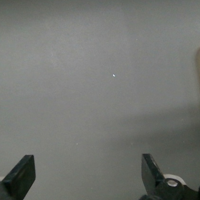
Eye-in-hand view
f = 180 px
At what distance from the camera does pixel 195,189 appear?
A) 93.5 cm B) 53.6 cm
B
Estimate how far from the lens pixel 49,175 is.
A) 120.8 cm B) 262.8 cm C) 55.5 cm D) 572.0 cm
C
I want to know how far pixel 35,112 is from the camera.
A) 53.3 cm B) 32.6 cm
A
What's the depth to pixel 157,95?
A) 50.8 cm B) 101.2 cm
A
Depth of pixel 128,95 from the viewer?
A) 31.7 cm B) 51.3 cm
B
